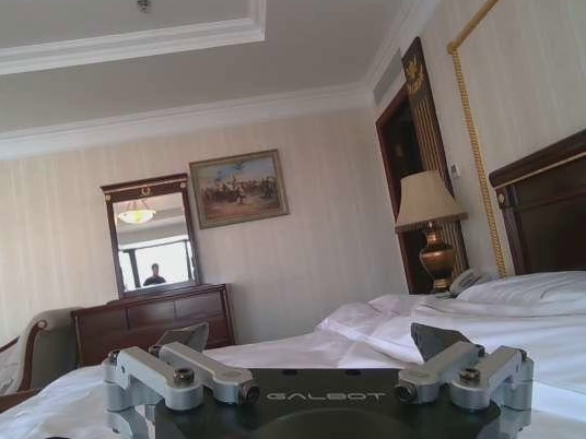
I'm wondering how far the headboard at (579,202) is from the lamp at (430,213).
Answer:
approx 87cm
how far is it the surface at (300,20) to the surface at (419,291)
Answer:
That's roughly 233cm.
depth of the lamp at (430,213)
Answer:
The depth is 245cm.
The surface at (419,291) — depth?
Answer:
Estimated at 365cm.
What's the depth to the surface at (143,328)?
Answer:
Roughly 313cm from the viewpoint.
